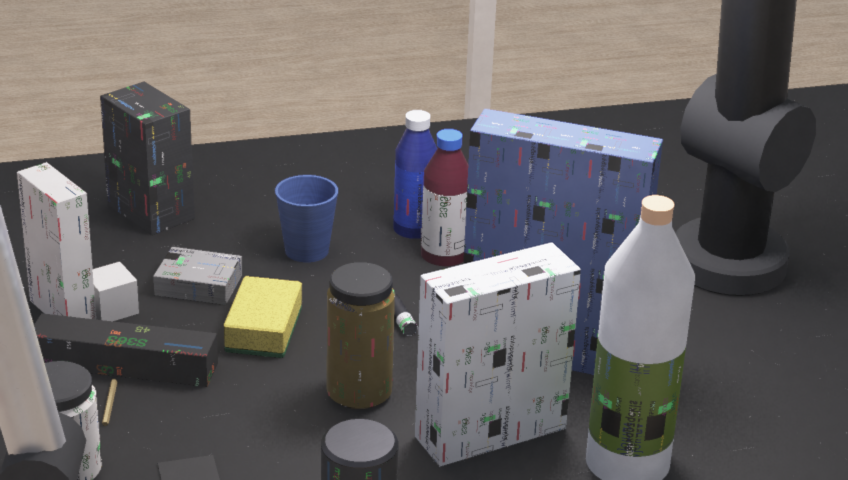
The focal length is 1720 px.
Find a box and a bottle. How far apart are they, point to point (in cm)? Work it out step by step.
Box: pixel (129, 349), depth ≈ 188.2 cm
Bottle: pixel (445, 202), depth ≈ 207.6 cm
Gap across the image ≈ 38.5 cm
Depth gap = 207.6 - 188.2 = 19.4 cm
Total distance = √(gap across the image² + depth gap²) = √(38.5² + 19.4²) = 43.1 cm
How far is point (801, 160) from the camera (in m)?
2.04
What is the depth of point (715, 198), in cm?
206.6
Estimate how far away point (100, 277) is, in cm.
199.0
